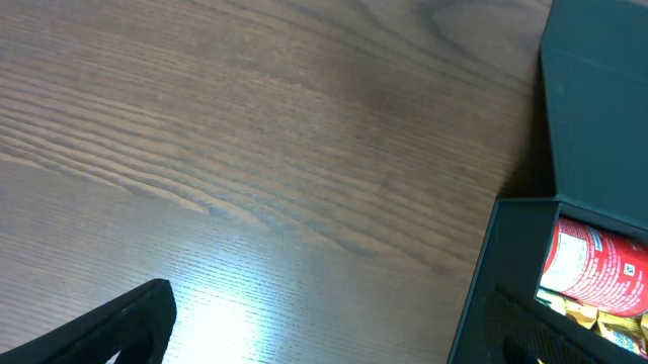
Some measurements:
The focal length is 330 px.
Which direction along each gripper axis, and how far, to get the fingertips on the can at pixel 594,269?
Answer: 21.2 cm right; 10.2 cm down; 13.0 cm forward
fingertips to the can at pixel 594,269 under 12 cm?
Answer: no
